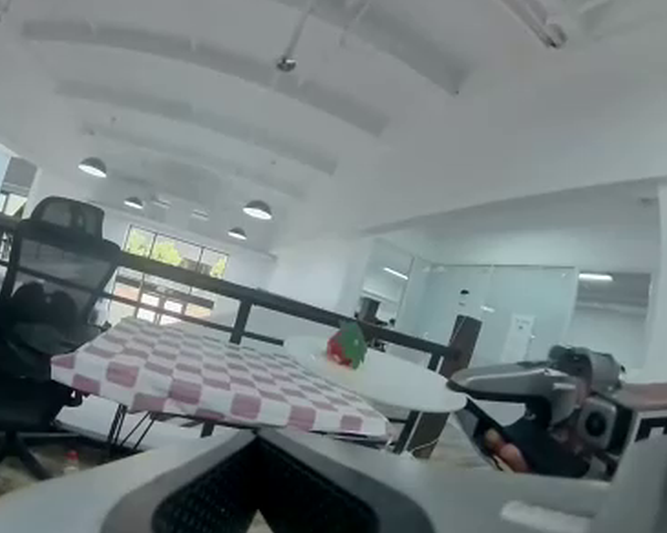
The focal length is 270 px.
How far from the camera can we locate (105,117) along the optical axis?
359.8cm

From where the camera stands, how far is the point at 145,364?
24.96 inches

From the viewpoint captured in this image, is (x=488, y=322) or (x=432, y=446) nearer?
(x=432, y=446)

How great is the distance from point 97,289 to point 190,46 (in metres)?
3.58

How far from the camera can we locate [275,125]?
4218 millimetres

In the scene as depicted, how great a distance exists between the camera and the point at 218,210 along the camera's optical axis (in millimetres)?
6339

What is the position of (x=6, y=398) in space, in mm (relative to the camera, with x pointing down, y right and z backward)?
(397, -976, -397)

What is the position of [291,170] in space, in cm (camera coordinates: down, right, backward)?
(-183.9, -73.5, -519.1)

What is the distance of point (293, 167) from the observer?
507.5cm

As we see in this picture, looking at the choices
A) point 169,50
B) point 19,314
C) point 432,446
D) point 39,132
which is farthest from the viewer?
point 39,132

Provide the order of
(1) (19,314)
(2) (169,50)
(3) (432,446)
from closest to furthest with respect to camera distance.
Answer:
(1) (19,314)
(3) (432,446)
(2) (169,50)

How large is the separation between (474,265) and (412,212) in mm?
1817

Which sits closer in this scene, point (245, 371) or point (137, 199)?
point (245, 371)

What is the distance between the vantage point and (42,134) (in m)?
3.25

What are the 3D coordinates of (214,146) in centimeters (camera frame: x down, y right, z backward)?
(-229.5, -206.5, -465.3)

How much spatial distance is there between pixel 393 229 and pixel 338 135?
1715mm

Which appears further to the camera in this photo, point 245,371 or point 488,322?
point 488,322

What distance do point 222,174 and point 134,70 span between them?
8.621ft

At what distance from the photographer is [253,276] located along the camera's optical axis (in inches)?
258.56

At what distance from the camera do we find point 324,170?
197.07 inches

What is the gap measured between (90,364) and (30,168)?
22.130 ft

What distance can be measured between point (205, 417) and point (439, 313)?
15.622 feet

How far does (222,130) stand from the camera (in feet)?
13.93
